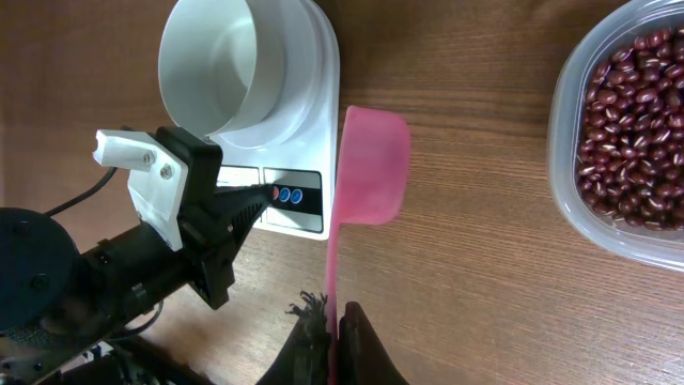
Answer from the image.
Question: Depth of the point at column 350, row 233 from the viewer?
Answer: 12.3 inches

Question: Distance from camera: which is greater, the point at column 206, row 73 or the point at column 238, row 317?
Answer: The point at column 238, row 317

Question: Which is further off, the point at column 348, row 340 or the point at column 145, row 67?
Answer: The point at column 145, row 67

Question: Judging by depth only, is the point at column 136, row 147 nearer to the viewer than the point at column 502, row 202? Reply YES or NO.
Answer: YES

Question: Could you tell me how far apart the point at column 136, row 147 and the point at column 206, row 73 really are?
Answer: 5.5 inches

